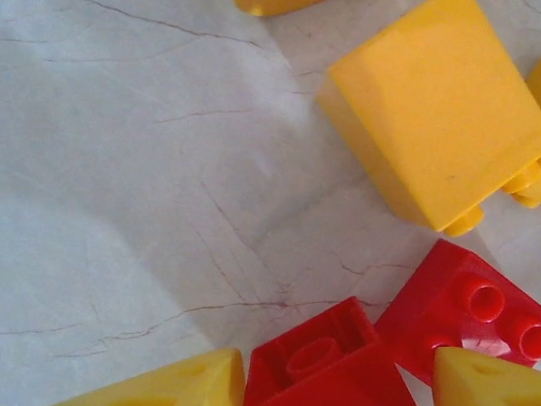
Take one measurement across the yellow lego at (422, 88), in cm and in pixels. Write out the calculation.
Actual span ≈ 3.7 cm
Edge pixels: (383, 30), (493, 190)
Span in the image = √((493 − 383)² + (190 − 30)²) = 194 px
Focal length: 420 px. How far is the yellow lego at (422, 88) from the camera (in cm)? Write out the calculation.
Distance from the camera = focal length × actual span ÷ span in the image = 420 × 3.7 ÷ 194 = 8.0 cm
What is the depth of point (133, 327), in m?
0.108
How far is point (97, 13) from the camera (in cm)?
10.0
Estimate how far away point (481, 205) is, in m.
0.116
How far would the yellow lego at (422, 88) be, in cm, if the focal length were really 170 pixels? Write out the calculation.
Distance from the camera = focal length × actual span ÷ span in the image = 170 × 3.7 ÷ 194 = 3.2 cm
